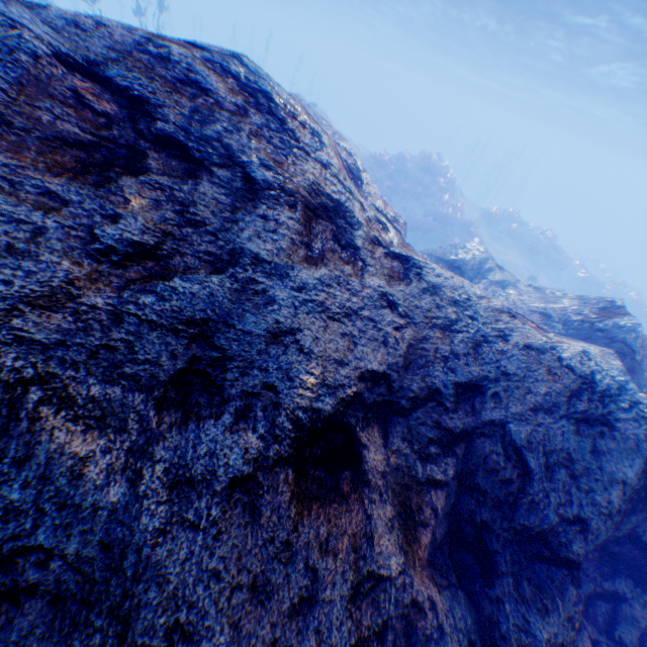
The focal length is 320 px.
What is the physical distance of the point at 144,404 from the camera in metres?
1.79

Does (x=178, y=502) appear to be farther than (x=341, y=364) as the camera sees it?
No

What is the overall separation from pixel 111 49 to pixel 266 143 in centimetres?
124

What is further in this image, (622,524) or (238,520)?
(622,524)

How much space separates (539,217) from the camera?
205 feet

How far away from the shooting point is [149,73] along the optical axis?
7.97ft

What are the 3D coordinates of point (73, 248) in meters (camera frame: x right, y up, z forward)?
(-1.33, 0.40, 1.72)

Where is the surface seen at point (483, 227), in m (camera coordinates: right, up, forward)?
(12.14, 7.24, 24.50)

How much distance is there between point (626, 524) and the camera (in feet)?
11.5

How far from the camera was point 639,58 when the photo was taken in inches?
716

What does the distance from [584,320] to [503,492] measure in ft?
18.4

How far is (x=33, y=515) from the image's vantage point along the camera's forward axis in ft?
4.85

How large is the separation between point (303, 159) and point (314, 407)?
2.21m

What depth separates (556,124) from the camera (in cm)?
4834

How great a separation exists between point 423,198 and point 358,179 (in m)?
18.7

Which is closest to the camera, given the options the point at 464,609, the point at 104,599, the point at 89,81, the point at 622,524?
the point at 104,599

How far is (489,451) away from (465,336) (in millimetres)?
1141

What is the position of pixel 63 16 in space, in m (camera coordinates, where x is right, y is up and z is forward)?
(-1.88, 2.21, 2.33)

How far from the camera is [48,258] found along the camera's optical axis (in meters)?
1.63

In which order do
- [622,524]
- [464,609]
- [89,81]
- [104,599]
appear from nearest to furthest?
[104,599]
[89,81]
[464,609]
[622,524]

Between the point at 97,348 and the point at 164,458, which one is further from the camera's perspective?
the point at 164,458

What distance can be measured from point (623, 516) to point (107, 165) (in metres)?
5.54

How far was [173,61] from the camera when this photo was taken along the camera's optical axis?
2562 mm
